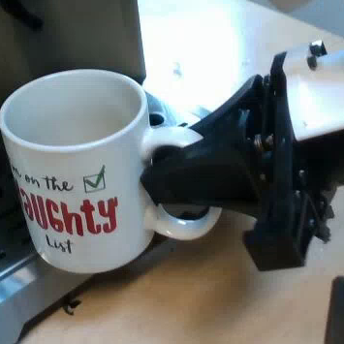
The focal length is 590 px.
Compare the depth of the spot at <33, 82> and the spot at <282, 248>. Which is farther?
the spot at <33, 82>
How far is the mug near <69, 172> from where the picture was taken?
29.3 centimetres
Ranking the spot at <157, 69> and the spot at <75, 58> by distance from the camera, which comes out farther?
the spot at <157, 69>
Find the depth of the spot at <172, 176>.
30.3 centimetres
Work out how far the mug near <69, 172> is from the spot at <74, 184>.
0.8 centimetres
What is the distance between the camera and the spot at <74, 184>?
29.8 centimetres
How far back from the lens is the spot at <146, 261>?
44.3 centimetres
